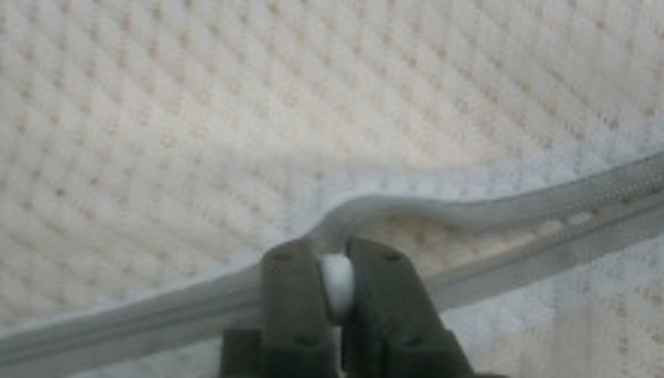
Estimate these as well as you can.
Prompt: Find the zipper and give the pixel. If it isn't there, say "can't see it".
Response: x=7, y=346

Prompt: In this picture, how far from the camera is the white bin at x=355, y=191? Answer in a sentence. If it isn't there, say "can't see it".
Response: can't see it

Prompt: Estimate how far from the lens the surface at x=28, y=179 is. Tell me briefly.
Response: Roughly 13.5 cm from the viewpoint.

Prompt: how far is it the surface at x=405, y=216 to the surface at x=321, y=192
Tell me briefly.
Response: Approximately 1.9 cm.

